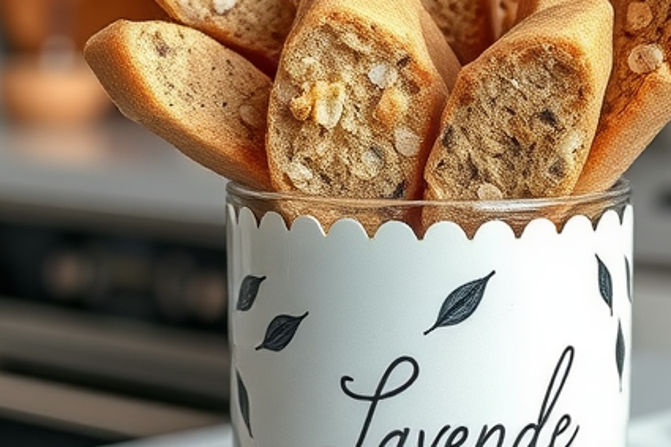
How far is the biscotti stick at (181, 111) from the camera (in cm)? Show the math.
Endpoints: (83, 53), (268, 171)
Real size ≈ 6.9 cm
Size in the image = √((268 − 83)² + (171 − 53)²) = 219 px
Focal length ≈ 1800 px
Distance = focal length × real size / size in the image = 1800 × 6.9 / 219 = 56.7 cm
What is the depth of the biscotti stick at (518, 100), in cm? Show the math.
Endpoints: (607, 1), (427, 199)
Real size ≈ 7.8 cm
Size in the image = √((607 − 427)² + (199 − 1)²) = 268 px
Distance = focal length × real size / size in the image = 1800 × 7.8 / 268 = 52.4 cm
